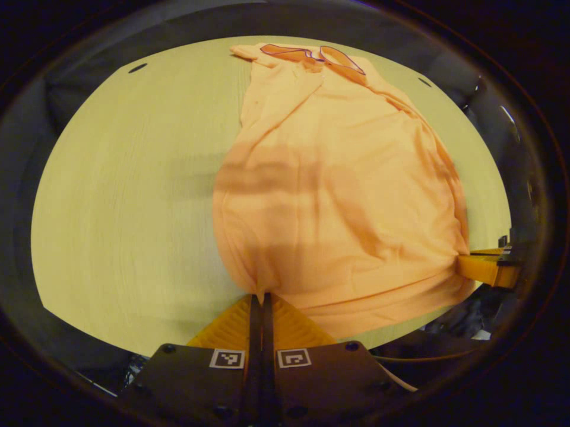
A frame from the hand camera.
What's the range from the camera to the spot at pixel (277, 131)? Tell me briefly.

181 mm from the camera.

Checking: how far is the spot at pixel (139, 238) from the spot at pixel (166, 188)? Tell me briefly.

Somewhere around 63 mm.

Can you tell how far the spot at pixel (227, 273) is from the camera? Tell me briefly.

146 mm, roughly.

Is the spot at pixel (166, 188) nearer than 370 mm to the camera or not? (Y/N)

Y

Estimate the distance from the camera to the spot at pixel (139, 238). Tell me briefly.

Close to 144 mm.

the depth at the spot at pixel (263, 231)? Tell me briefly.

Depth: 156 mm.

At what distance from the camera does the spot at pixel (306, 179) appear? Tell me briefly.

Roughly 171 mm.

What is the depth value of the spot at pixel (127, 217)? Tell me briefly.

Around 147 mm.

